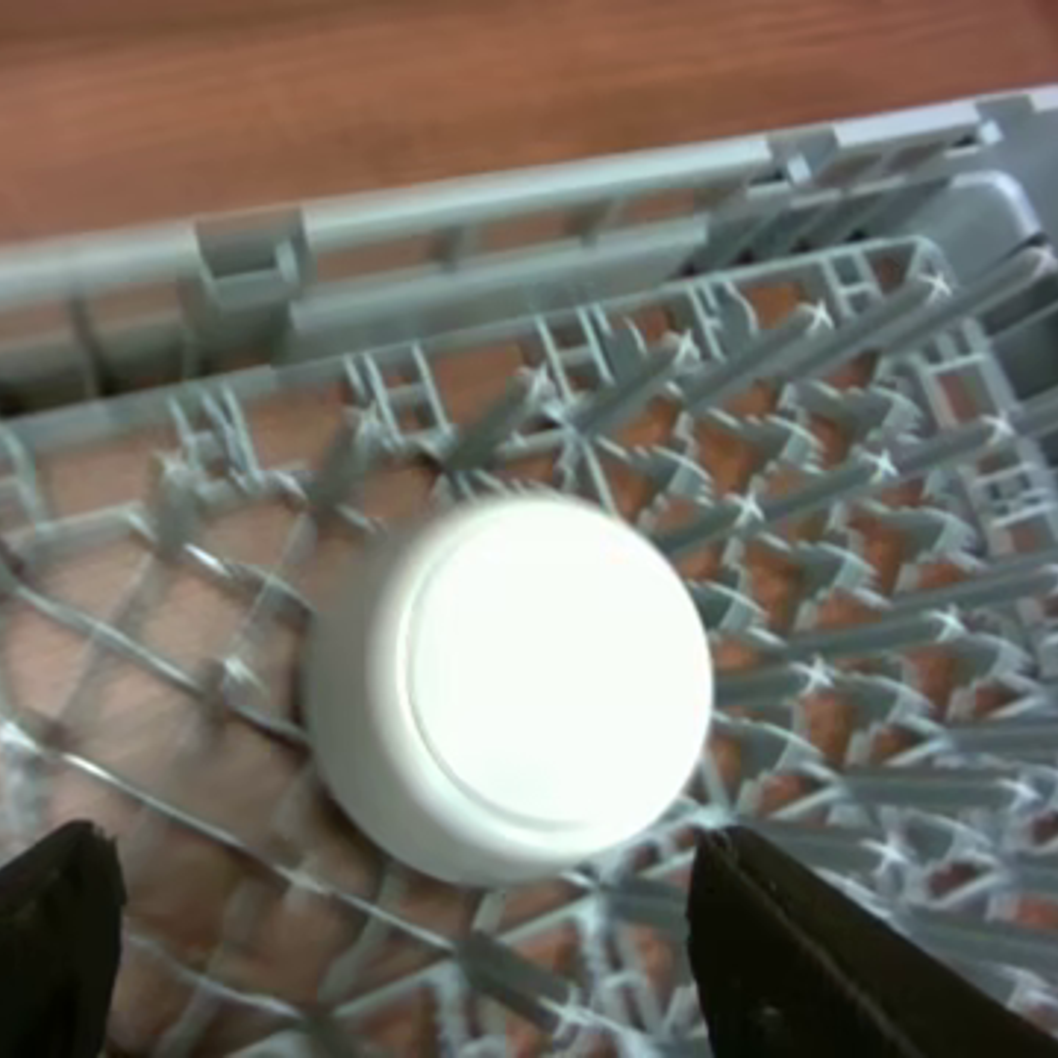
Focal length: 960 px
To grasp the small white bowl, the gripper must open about 11.4 cm.
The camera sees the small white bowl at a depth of 24.2 cm.
